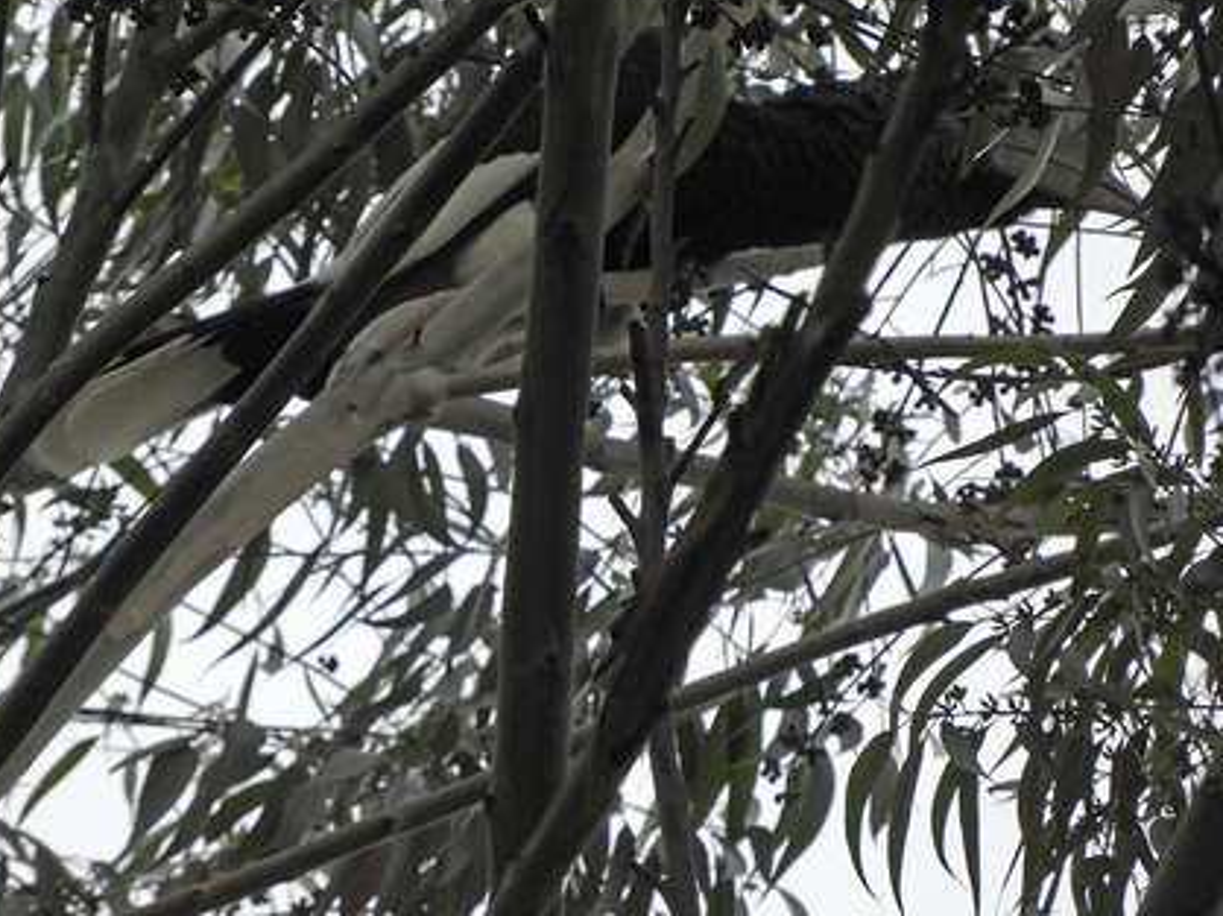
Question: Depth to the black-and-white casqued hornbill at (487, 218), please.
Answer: It's about 2.06 m away.

